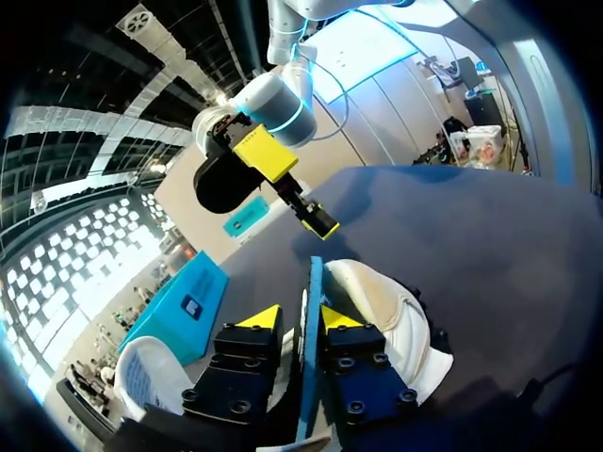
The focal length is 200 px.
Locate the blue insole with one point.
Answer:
[313, 283]

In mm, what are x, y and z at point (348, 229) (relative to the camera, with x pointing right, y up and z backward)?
(98, 3, -399)

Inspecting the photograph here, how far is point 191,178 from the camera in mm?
2075

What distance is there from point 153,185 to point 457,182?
8.038 metres

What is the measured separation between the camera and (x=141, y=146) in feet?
14.610

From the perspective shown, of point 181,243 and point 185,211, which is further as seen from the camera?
point 181,243

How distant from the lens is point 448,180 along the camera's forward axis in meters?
0.278

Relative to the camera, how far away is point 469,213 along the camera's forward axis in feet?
0.637

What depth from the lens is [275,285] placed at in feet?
1.327

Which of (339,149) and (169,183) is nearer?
(339,149)

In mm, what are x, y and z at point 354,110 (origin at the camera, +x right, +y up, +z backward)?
(576, 1265, -1768)

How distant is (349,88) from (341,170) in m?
1.109

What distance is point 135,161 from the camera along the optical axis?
184.39 inches

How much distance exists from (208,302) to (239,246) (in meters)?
1.245

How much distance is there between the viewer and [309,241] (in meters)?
0.476

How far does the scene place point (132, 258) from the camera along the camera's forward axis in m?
4.985

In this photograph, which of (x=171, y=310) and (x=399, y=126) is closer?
(x=171, y=310)

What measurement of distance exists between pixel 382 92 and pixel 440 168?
214.1 cm
